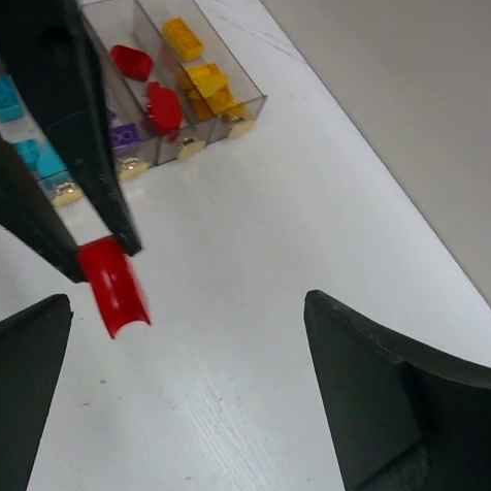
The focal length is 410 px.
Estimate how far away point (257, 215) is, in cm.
53.2
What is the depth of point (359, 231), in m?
0.55
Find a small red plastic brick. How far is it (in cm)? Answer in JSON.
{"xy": [133, 62], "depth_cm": 55.5}
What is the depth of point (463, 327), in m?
0.53
